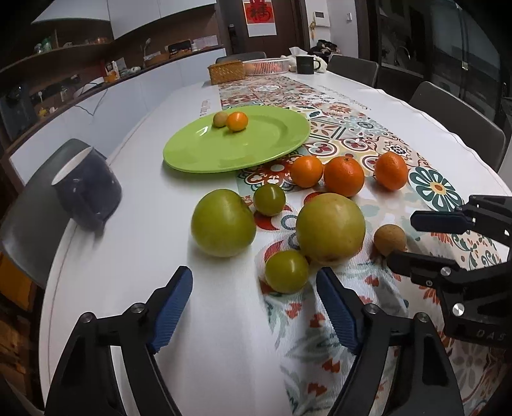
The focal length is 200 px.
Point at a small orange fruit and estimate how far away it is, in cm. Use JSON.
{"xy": [306, 169], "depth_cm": 17.6}
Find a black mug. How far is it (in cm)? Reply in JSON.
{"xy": [86, 185], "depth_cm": 16.7}
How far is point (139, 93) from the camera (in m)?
1.36
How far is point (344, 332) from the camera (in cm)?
6.8
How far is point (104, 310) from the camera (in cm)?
12.7
